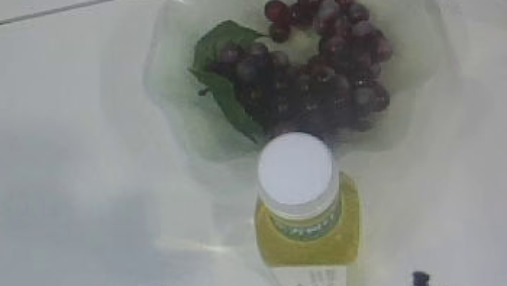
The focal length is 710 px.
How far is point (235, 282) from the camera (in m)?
0.53
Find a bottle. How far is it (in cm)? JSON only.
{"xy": [307, 215], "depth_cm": 35.0}
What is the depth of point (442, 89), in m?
0.58
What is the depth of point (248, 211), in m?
0.56
